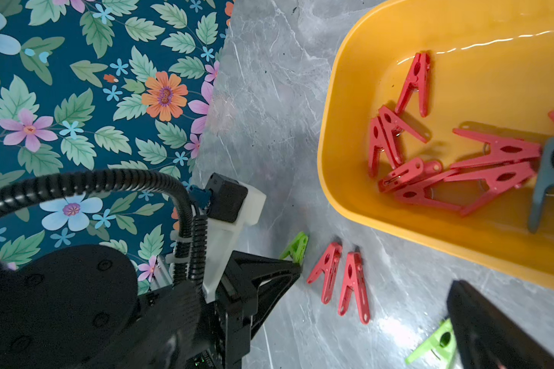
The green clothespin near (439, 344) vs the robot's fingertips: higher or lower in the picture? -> Lower
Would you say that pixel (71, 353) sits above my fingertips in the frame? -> No
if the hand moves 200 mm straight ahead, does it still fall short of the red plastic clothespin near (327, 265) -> No
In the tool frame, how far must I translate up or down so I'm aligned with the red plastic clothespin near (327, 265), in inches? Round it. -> down: 5
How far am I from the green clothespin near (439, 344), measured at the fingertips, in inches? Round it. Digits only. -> 6
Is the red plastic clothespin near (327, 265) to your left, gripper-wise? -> No
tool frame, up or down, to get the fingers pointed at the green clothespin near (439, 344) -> down
